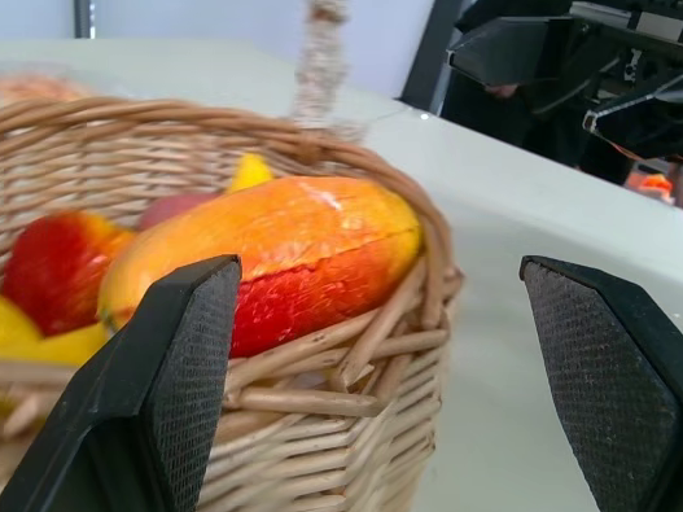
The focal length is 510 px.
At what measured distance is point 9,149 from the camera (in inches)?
7.81

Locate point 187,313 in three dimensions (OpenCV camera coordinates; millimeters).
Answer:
(-22, 8, 75)

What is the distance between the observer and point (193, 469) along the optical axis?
0.075 m

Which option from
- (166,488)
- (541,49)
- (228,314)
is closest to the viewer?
(166,488)

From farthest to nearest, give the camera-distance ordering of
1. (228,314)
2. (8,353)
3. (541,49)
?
1. (541,49)
2. (8,353)
3. (228,314)

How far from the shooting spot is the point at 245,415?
10.3cm

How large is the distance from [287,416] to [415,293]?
0.053 metres

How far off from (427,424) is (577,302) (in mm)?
84

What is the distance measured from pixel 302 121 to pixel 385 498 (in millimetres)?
166

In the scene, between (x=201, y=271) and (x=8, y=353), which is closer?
(x=201, y=271)

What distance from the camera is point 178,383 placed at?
0.070 meters

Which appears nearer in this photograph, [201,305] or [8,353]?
[201,305]

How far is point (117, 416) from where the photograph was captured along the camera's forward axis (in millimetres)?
58

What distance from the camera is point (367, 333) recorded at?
11.8 centimetres

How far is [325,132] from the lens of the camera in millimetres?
234

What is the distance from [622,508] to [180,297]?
0.229 ft

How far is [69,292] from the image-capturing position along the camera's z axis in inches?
7.88

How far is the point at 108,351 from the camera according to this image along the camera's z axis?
6.8 cm

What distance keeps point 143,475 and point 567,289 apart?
0.230 ft

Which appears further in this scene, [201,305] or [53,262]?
[53,262]

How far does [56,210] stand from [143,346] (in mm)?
190

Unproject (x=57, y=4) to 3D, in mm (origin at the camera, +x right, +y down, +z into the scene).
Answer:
(-490, -435, 853)

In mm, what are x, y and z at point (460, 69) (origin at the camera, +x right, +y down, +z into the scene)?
(48, -76, 205)
